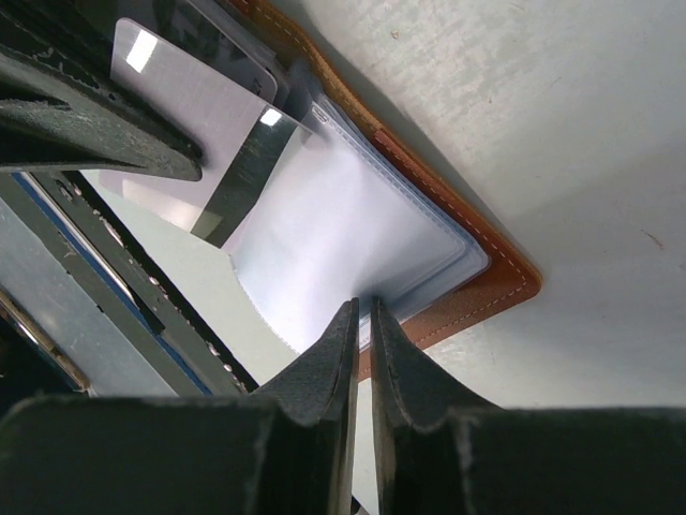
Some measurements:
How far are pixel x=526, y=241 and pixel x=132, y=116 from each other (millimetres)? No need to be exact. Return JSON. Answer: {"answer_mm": 106}
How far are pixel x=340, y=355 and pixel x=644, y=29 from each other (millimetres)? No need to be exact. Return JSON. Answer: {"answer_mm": 81}
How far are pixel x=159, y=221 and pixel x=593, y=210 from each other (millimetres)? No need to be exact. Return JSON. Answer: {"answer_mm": 192}
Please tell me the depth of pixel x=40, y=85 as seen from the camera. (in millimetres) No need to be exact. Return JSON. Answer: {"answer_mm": 117}
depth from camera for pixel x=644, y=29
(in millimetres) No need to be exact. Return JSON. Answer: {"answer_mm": 74}
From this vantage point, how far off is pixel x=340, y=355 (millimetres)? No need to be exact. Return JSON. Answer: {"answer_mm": 97}
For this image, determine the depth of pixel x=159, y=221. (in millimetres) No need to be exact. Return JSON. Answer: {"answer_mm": 226}
